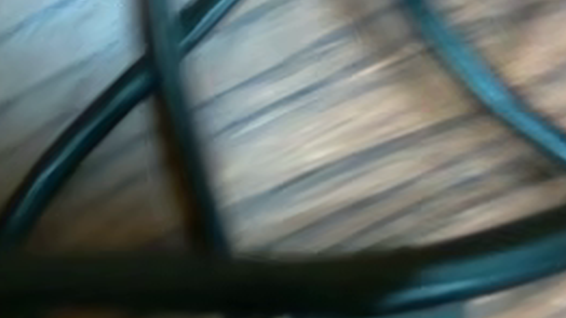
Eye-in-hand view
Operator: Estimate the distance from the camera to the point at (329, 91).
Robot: 118 mm.
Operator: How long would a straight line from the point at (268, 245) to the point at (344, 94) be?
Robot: 27 mm.
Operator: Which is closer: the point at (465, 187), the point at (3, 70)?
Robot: The point at (3, 70).
